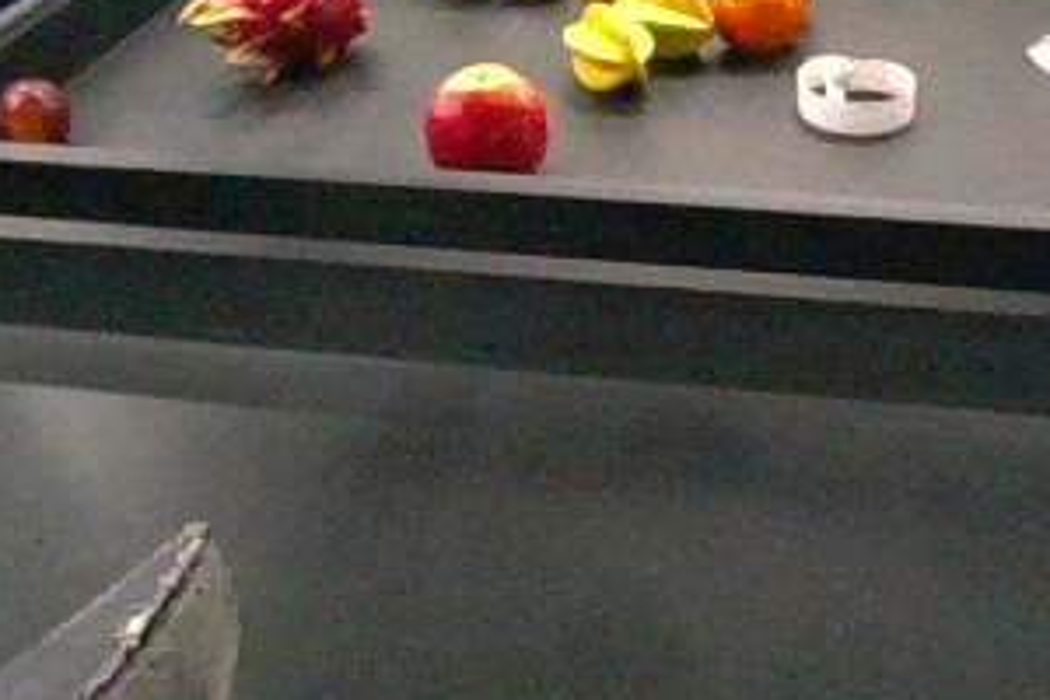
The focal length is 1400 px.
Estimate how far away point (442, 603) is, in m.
0.697
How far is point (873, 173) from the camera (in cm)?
110.2
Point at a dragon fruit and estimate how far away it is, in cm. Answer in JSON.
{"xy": [295, 12], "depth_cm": 124.7}
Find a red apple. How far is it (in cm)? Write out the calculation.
Position in the image: (484, 117)
Edge pixels: (429, 114), (548, 120)
Apparent size = √((548 − 429)² + (120 − 114)²) = 119 px
Actual size ≈ 9.1 cm
Distance from the camera = focal length × actual size / apparent size = 1400 × 9.1 / 119 = 107.1 cm
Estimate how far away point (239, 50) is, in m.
1.250
